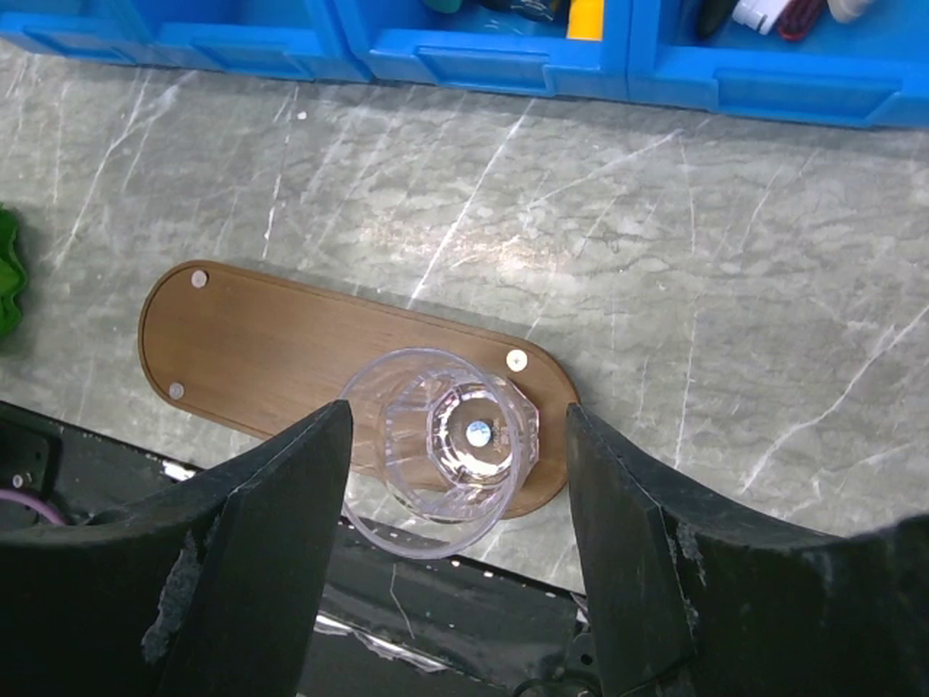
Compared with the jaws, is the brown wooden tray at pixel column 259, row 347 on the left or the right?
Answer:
left
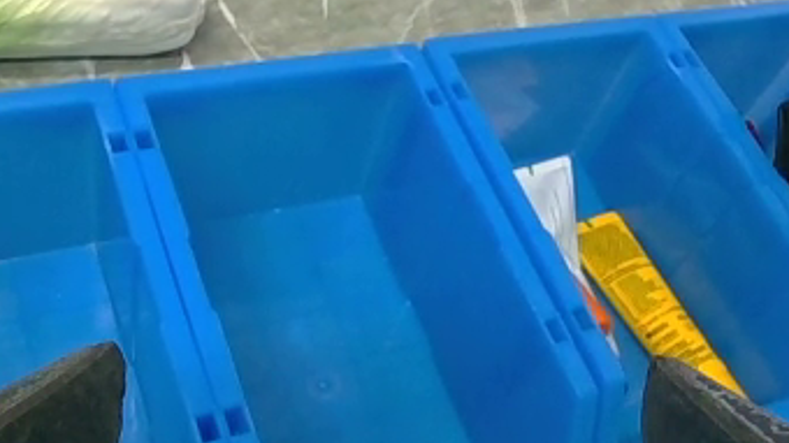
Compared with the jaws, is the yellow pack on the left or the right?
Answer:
right
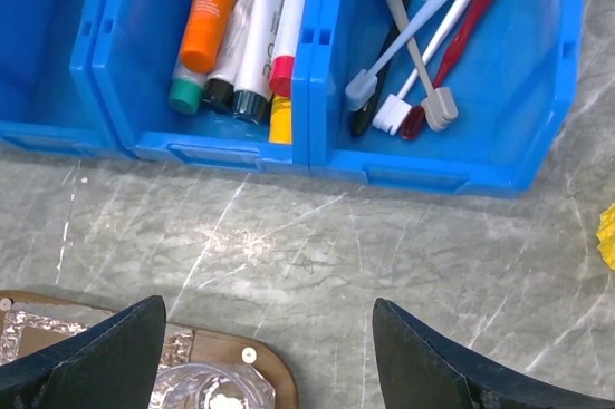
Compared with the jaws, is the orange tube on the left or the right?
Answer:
left
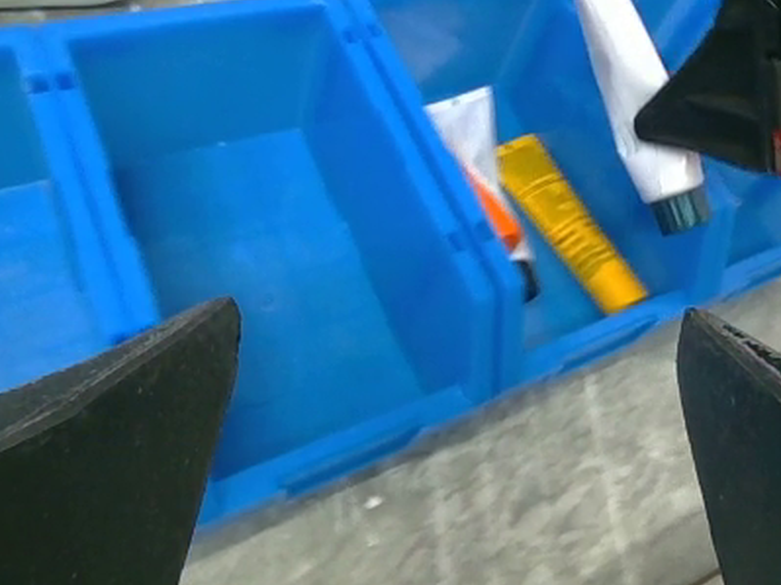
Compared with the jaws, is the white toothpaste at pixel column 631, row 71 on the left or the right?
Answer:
right
